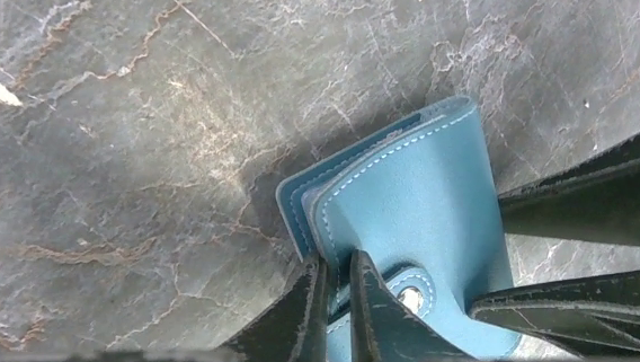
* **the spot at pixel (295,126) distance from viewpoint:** 15 centimeters.
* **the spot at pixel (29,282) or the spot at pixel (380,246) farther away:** The spot at pixel (380,246).
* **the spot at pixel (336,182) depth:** 13 centimeters.
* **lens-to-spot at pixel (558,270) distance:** 23 centimeters.
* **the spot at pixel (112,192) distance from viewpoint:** 13 centimeters.
